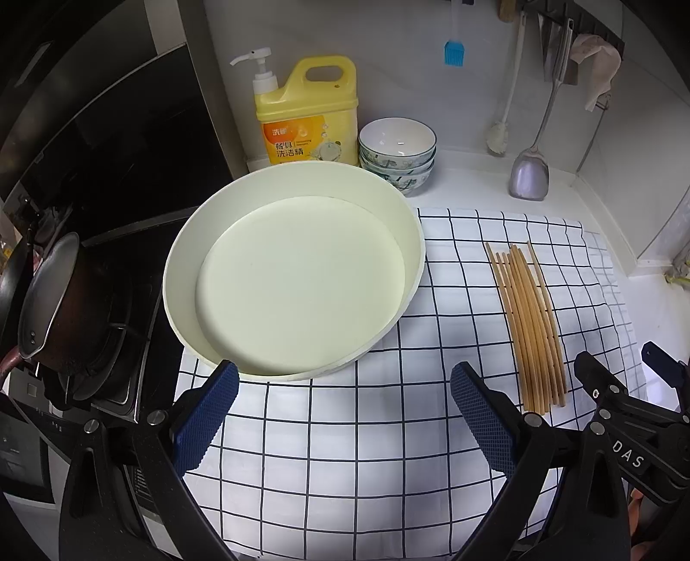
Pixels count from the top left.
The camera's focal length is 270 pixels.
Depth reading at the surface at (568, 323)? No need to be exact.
11 inches
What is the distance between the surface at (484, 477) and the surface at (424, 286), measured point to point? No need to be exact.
9 inches
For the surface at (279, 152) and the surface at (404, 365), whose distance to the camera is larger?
The surface at (279, 152)
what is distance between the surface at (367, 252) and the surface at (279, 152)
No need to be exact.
8 inches
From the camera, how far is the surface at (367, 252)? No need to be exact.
12 inches
